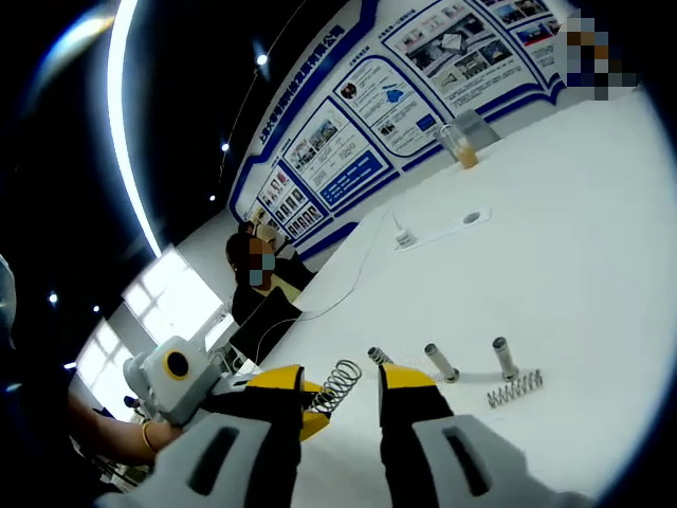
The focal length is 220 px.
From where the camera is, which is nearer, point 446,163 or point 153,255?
point 446,163

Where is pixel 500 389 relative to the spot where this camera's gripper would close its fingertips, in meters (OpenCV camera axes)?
(0.136, 0.052, 0.009)

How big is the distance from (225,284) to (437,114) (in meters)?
4.76

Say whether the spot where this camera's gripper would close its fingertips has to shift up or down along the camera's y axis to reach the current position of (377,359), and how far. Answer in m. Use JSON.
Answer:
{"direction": "down", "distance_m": 0.046}

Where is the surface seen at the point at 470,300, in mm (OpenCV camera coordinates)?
(168, 50, 255)

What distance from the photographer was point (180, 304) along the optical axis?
144.76 inches

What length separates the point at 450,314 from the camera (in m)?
0.26

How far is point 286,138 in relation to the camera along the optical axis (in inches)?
100.02

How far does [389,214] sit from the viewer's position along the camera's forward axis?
91.4 centimetres

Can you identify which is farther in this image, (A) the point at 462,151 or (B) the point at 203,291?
(B) the point at 203,291

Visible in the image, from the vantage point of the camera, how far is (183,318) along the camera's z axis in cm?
365.3

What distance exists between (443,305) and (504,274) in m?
0.10

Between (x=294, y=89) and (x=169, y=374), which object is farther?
(x=294, y=89)

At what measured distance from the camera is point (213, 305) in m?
4.08

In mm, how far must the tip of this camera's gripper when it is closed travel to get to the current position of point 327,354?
295

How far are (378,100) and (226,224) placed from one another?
14.029ft

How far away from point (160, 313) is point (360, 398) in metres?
4.97

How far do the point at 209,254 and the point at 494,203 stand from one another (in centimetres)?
507.5

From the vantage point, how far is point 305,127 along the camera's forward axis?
2306mm

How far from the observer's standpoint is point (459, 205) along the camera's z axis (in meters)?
0.49

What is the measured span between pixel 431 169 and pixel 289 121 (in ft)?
5.90

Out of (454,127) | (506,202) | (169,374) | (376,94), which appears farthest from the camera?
(376,94)

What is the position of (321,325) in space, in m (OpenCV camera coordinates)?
(-0.051, 0.154, 0.521)

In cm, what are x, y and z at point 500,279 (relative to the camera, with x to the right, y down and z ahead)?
(20.6, 2.4, 23.5)

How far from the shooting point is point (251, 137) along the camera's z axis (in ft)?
9.14

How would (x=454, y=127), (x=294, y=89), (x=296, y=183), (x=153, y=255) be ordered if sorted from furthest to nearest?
(x=153, y=255)
(x=296, y=183)
(x=294, y=89)
(x=454, y=127)

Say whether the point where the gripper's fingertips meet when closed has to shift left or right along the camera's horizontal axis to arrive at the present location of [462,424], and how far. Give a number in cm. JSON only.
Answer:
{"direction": "right", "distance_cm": 3.5}
